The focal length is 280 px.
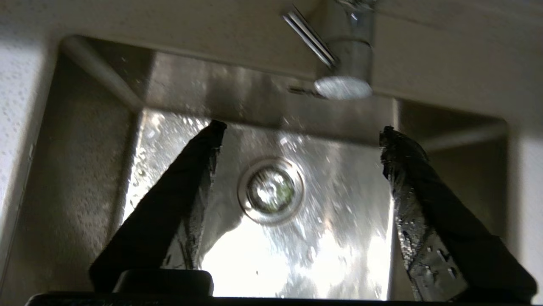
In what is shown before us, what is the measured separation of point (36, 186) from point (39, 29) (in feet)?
0.493

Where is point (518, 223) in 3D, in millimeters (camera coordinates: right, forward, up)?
(301, 337, -82)

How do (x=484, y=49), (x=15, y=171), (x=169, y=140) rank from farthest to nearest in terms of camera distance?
(x=169, y=140), (x=484, y=49), (x=15, y=171)

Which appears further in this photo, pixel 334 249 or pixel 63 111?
pixel 334 249

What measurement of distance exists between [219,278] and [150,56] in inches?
14.27

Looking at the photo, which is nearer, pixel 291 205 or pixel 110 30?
pixel 110 30

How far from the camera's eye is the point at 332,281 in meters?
0.496

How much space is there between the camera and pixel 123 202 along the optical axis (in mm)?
451

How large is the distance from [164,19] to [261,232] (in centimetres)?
35.9

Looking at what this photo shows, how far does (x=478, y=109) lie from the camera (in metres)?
0.345

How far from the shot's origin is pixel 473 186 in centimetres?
36.7

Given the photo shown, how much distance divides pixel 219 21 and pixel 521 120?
38.8 centimetres

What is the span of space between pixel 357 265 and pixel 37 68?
0.533 meters

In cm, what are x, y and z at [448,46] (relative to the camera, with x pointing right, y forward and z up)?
(21.5, 33.6, 13.3)

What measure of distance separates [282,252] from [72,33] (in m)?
0.426

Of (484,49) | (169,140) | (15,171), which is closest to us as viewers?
(15,171)

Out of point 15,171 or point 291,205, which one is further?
point 291,205

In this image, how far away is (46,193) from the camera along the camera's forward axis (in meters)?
0.283

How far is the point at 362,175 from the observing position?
529 millimetres

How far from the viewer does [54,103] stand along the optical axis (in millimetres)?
271

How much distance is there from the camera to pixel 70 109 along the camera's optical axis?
0.298 m

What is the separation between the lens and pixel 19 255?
257 millimetres

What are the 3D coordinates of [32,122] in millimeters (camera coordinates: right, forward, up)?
(-223, 255, 31)
